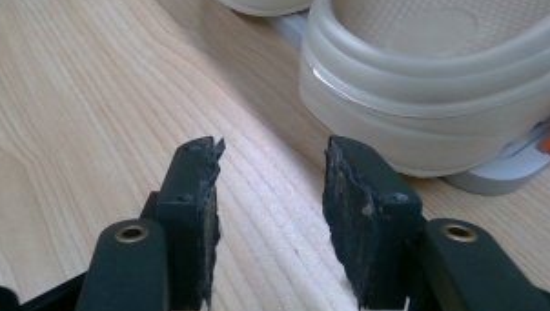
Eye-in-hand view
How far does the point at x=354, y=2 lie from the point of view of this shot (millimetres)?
The point at x=354, y=2 sits about 156 mm away.
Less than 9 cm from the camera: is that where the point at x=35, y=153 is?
no
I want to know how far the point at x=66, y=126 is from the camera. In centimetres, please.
Roughly 20.6 cm from the viewpoint.
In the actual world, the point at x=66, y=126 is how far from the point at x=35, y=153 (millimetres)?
21 mm or so.
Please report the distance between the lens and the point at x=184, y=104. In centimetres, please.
20.7 cm, roughly.
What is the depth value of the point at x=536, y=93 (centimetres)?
That's 13.2 cm.
